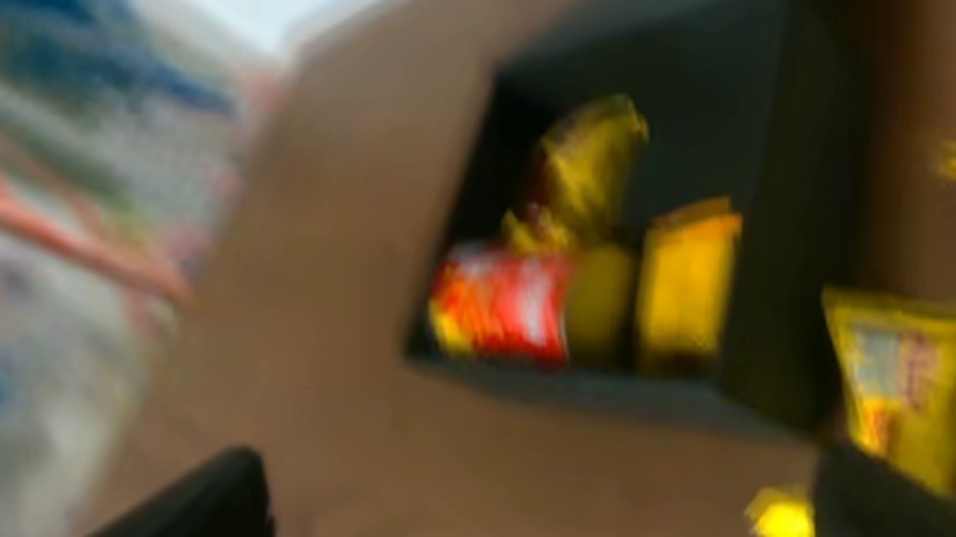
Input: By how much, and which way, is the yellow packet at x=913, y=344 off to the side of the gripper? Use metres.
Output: Should be 0.128 m to the right.
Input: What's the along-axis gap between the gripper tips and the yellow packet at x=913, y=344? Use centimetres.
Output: About 13.7 cm along the axis.
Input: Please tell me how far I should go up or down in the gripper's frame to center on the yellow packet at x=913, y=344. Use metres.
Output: You'd move 0.067 m down.
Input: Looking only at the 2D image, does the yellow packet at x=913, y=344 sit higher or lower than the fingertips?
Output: The yellow packet at x=913, y=344 is higher in the 2D image.
